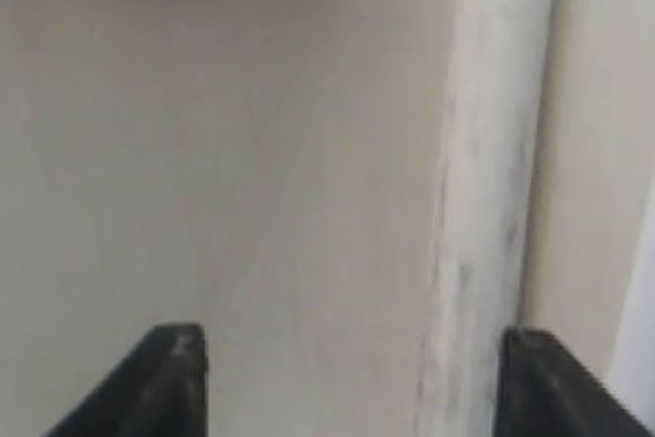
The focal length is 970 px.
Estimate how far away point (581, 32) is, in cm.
14.6
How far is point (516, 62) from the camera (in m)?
0.150
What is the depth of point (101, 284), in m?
0.185
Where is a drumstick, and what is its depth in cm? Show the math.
Pixel: (502, 105)
Edge pixels: (441, 177), (529, 187)
Apparent span = sqrt((529 - 441)**2 + (187 - 177)**2) = 89 px
True span ~ 1.4 cm
Distance from the camera = focal length * true span / apparent span = 970 * 1.4 / 89 = 15.3 cm
